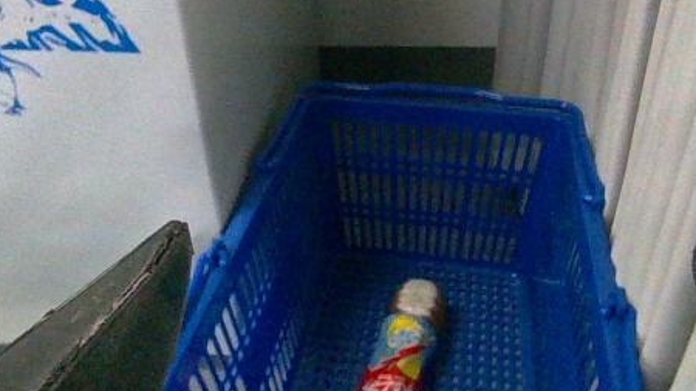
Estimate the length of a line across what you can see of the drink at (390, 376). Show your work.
Physical size: about 6.0 cm
Opposite edges: (365, 369), (421, 385)
Apparent size = sqrt((421 - 365)^2 + (385 - 369)^2) = 58 px
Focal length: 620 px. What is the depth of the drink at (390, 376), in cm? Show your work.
Distance = focal length * physical size / apparent size = 620 * 6.0 / 58 = 64.1 cm
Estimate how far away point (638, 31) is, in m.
0.467
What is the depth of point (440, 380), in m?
0.679
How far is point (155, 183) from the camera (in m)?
0.519
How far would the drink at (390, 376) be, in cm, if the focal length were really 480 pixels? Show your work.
Distance = focal length * physical size / apparent size = 480 * 6.0 / 58 = 49.7 cm
